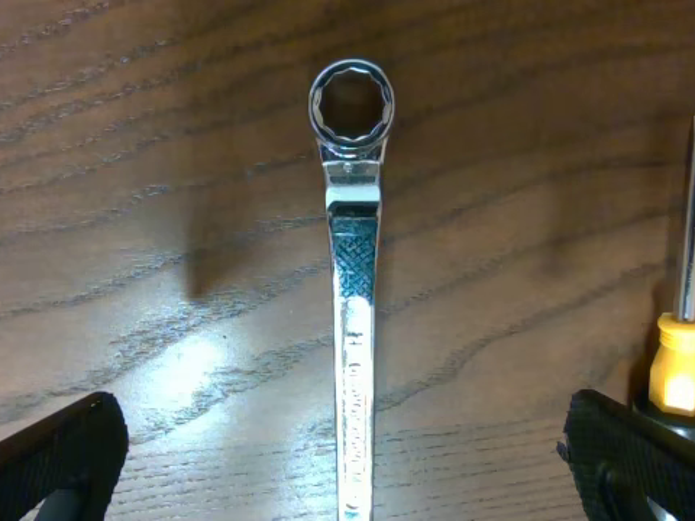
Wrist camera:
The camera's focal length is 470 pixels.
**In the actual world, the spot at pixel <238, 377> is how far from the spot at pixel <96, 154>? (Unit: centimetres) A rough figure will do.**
7 centimetres.

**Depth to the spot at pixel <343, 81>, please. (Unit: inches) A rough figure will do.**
4 inches.

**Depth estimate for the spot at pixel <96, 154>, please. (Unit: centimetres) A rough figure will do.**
11 centimetres.

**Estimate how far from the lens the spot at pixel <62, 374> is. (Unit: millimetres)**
125 millimetres.

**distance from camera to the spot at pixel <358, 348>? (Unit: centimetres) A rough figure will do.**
11 centimetres.

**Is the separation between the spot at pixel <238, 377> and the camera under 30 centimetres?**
Yes.

